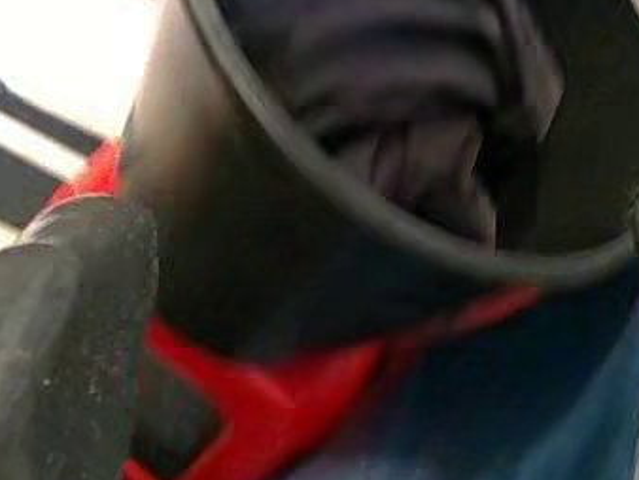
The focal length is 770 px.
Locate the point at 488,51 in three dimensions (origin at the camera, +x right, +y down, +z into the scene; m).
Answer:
(0.098, -0.109, 0.435)

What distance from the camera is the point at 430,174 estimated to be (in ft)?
1.332

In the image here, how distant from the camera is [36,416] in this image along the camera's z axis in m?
0.062

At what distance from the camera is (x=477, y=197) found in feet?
1.421

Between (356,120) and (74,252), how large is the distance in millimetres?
304

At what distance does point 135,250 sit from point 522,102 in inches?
15.77

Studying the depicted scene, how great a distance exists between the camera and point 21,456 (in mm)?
60

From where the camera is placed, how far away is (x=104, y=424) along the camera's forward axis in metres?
0.077

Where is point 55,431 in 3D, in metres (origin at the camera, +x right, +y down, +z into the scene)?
(-0.022, 0.016, 0.065)

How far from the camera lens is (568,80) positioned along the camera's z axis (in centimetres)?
44.5

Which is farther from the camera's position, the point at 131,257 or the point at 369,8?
the point at 369,8

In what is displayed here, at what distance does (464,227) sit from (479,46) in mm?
104

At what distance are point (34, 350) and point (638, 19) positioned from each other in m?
0.420

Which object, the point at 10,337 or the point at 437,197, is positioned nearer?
the point at 10,337

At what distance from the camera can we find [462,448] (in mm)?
378

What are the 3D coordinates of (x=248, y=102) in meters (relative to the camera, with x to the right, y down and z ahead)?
(-0.026, -0.051, 0.283)

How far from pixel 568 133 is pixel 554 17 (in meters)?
0.075

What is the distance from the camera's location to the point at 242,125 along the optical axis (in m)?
0.293

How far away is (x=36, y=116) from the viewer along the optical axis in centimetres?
105.0
